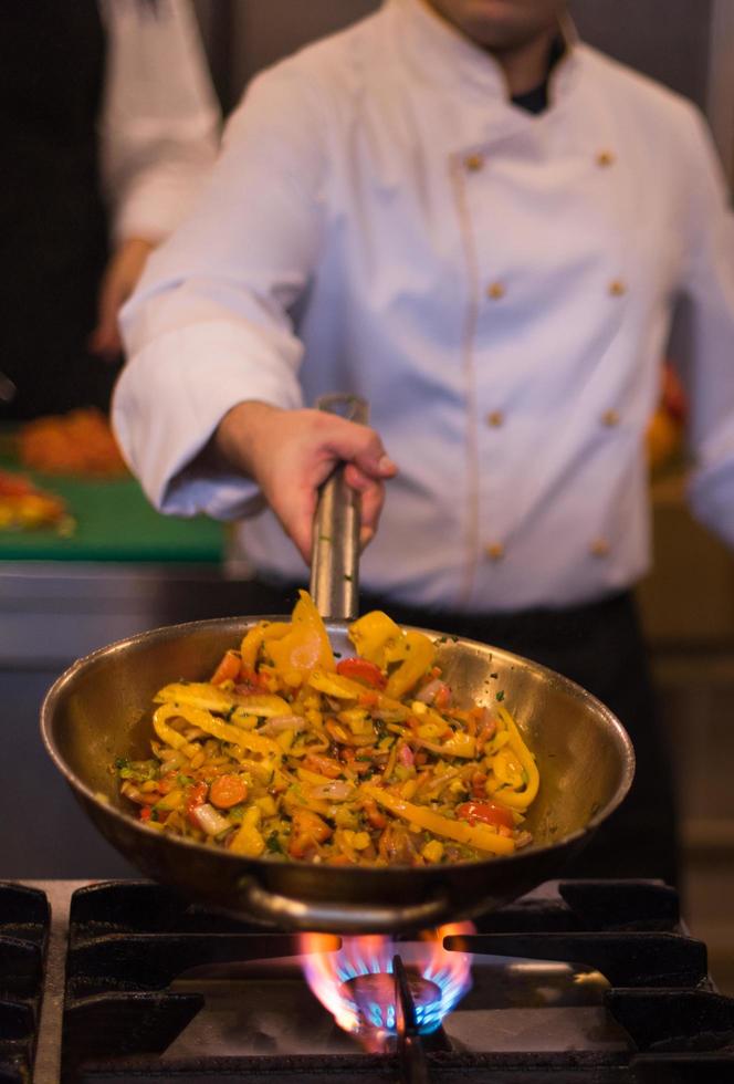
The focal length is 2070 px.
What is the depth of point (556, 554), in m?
1.764
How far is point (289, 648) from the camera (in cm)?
120.1
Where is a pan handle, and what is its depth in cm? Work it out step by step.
Location: (337, 528)
Opposite edges: (333, 616), (344, 395)
Size in pixels = √((344 − 333)² + (616 − 395)²) = 221 px
Real size ≈ 13.4 cm
Depth = focal length × real size / size in pixels = 2070 × 13.4 / 221 = 125.5 cm
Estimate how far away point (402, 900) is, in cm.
101.2
